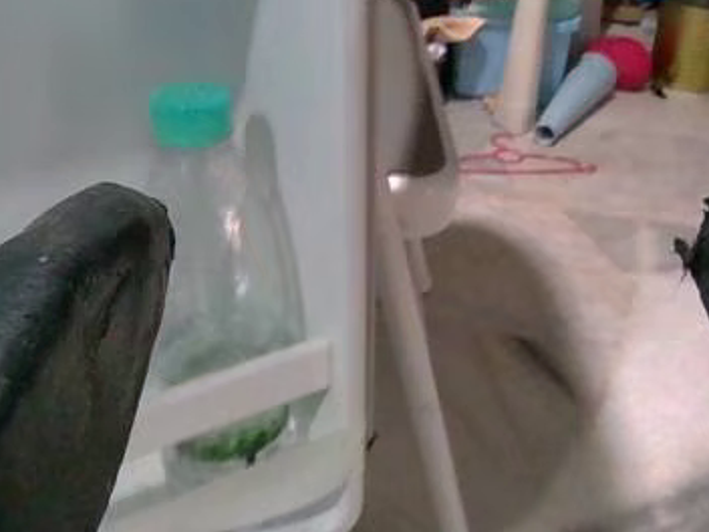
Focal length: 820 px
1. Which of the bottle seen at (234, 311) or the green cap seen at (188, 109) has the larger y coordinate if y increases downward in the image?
the bottle
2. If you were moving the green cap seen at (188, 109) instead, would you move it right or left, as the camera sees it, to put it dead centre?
right
